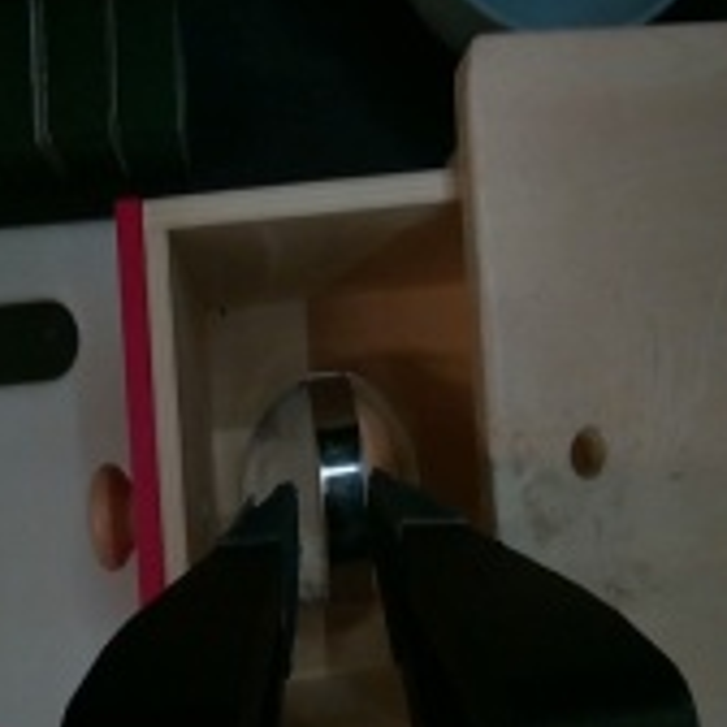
How far off is the spot at pixel (227, 426) from whoever took this picture? -> 0.245 metres
How far apart are the spot at pixel (352, 339) and the spot at pixel (240, 694) in real space, point to point? -> 0.186 metres
Estimate the distance between the camera and the spot at pixel (724, 361). -> 0.164 metres
Along the viewing direction, how far away is the spot at pixel (646, 266)? -> 0.163 metres
Which is the more distant of the spot at pixel (162, 331) and the spot at pixel (352, 339)? -> the spot at pixel (352, 339)
In this picture, how far from the camera is the spot at pixel (642, 49)? -> 0.169 metres
